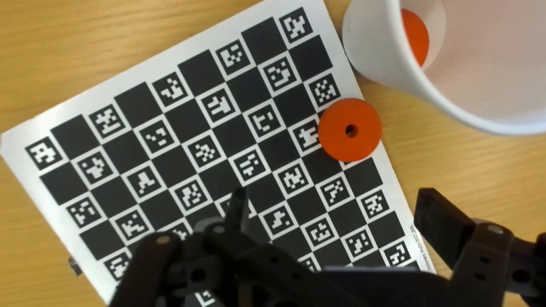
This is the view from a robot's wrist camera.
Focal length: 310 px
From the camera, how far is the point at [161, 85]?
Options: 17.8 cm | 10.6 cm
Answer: 17.8 cm
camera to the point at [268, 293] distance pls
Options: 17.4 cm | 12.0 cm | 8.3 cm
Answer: 8.3 cm
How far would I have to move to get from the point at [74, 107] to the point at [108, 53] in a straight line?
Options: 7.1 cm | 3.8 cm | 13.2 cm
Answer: 3.8 cm
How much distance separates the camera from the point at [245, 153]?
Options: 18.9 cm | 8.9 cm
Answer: 18.9 cm
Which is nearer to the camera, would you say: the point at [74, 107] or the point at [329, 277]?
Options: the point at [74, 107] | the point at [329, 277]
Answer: the point at [329, 277]
